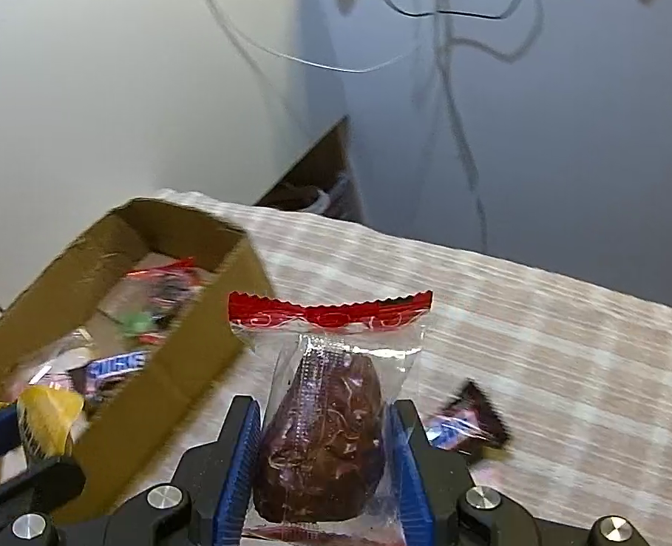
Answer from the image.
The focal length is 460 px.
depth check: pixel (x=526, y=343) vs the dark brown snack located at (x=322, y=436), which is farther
Pixel (x=526, y=343)
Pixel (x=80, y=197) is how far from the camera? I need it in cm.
Approx. 42.0 cm
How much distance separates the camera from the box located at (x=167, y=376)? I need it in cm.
Approx. 24.6 cm
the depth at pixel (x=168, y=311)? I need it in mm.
Approx. 297 mm
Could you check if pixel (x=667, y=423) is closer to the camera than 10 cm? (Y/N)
N
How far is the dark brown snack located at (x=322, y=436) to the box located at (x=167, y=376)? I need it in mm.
Approx. 178 mm
